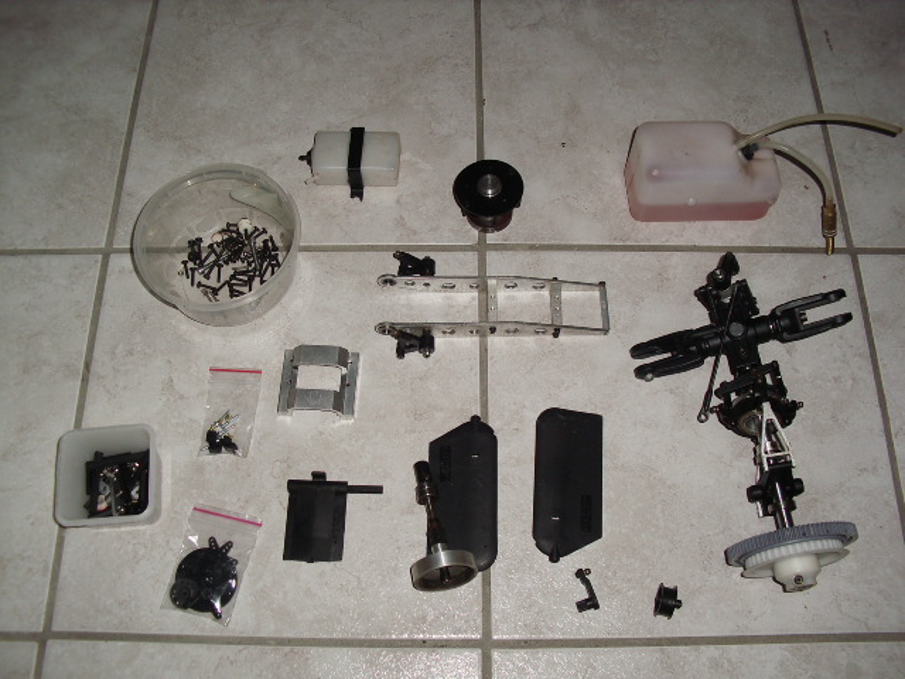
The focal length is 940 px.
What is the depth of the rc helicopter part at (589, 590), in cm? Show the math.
Opposite edges: (580, 568), (588, 611)
Actual size ≈ 3.0 cm
Size in pixels = √((588 - 580)² + (611 - 568)²) = 44 px
Distance from the camera = focal length × actual size / size in pixels = 940 × 3.0 / 44 = 64.1 cm
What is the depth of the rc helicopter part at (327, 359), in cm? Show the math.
Opposite edges: (280, 381), (358, 381)
Actual size ≈ 5.9 cm
Size in pixels = 358 - 280 = 78 px
Distance from the camera = focal length × actual size / size in pixels = 940 × 5.9 / 78 = 71.1 cm
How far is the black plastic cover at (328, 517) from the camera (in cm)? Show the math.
Opposite edges: (287, 492), (383, 492)
Actual size ≈ 6.8 cm
Size in pixels = 383 - 287 = 96 px
Distance from the camera = focal length × actual size / size in pixels = 940 × 6.8 / 96 = 66.6 cm
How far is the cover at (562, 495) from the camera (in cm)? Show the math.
Opposite edges: (558, 407), (557, 562)
Actual size ≈ 11.2 cm
Size in pixels = √((558 - 557)² + (562 - 407)²) = 155 px
Distance from the camera = focal length × actual size / size in pixels = 940 × 11.2 / 155 = 67.9 cm
